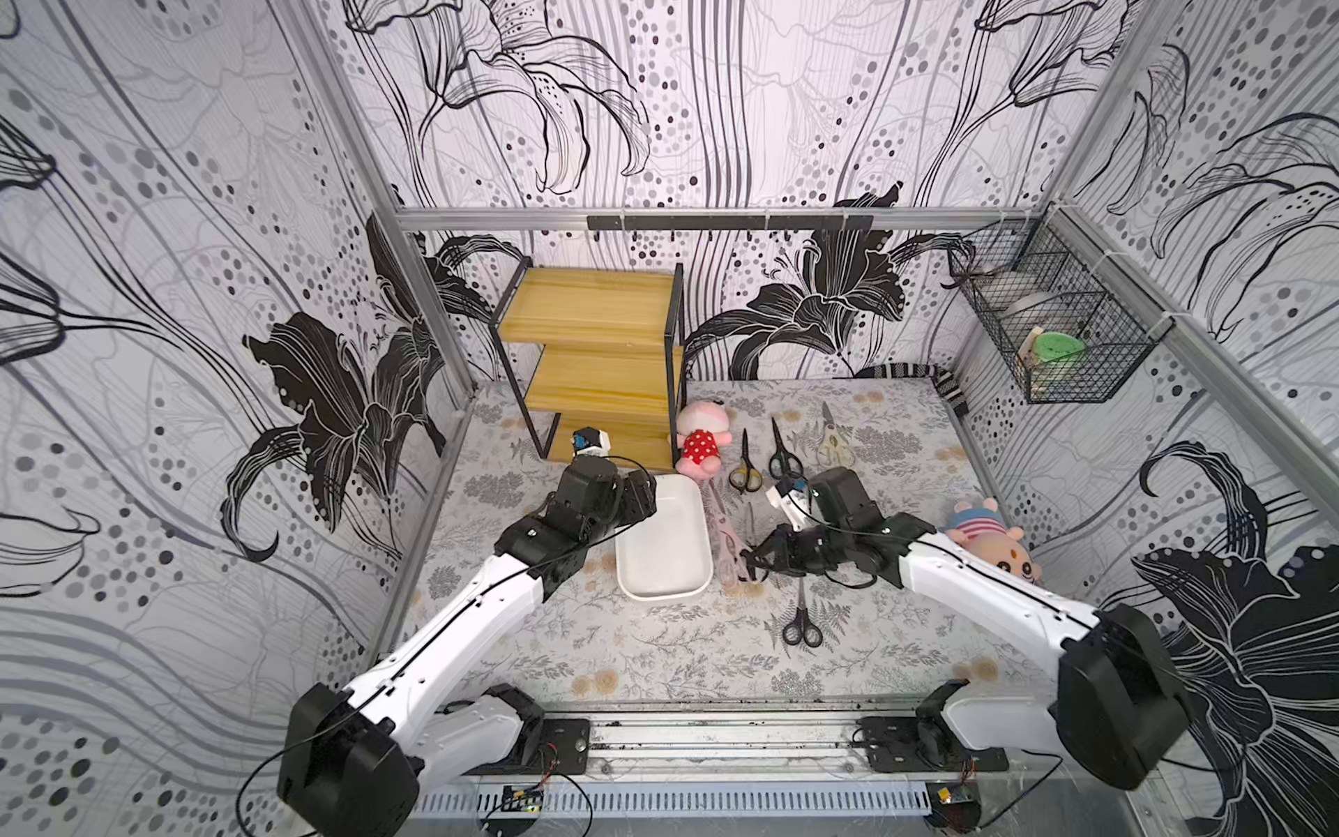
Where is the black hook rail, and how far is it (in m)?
(595, 222), 0.919 m
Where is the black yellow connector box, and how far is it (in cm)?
(949, 804), 72.6 cm
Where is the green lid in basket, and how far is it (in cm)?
(1050, 345), 81.2 cm
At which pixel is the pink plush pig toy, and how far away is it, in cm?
(702, 427), 107.5 cm
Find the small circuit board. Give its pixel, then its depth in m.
(524, 801), 0.739 m
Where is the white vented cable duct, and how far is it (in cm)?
(863, 798), 71.1 cm
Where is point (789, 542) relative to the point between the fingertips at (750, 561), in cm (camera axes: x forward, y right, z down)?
-8.4, 4.6, -4.9
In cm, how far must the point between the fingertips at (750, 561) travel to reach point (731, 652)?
16.4
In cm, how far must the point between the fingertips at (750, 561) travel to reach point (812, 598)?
17.4
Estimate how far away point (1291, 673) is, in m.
0.586
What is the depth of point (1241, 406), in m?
0.594
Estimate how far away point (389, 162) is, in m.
0.870
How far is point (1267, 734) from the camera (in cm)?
59.2
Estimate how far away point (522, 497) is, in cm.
104.1
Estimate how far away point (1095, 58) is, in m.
0.771
